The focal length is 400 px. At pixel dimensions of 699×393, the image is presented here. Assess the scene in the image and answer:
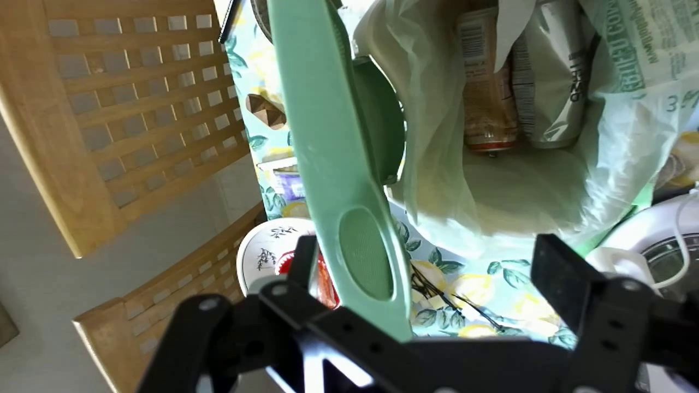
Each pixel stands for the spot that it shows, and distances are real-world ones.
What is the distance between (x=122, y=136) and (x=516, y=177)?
65.9 cm

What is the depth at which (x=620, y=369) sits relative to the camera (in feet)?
0.251

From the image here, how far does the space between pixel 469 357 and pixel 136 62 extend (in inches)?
30.70

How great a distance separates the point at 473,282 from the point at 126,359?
31.25 inches

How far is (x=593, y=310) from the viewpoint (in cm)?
9.6

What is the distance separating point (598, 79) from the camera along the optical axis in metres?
0.347

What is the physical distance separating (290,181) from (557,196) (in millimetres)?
417

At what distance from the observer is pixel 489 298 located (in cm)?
66.7

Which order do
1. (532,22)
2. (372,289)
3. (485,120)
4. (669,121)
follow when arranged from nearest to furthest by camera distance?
(372,289)
(669,121)
(532,22)
(485,120)

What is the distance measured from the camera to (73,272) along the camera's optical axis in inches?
47.03

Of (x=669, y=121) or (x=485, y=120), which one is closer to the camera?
(x=669, y=121)

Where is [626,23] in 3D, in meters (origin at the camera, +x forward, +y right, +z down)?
(0.269, 0.184, -0.118)

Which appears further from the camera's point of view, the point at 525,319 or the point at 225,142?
the point at 225,142

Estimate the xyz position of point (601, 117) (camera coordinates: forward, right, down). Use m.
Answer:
(0.329, 0.204, -0.067)

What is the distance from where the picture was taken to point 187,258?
1039 mm

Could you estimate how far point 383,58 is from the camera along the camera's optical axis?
31.3cm

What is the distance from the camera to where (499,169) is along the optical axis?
0.440 meters

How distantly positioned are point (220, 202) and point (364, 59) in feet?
4.902

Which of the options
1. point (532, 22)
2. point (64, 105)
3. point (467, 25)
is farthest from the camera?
point (64, 105)

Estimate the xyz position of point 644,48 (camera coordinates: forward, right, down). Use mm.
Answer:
(272, 198, -102)

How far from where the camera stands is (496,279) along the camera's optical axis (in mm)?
646

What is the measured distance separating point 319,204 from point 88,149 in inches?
26.60

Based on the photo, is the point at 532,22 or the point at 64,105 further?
the point at 64,105
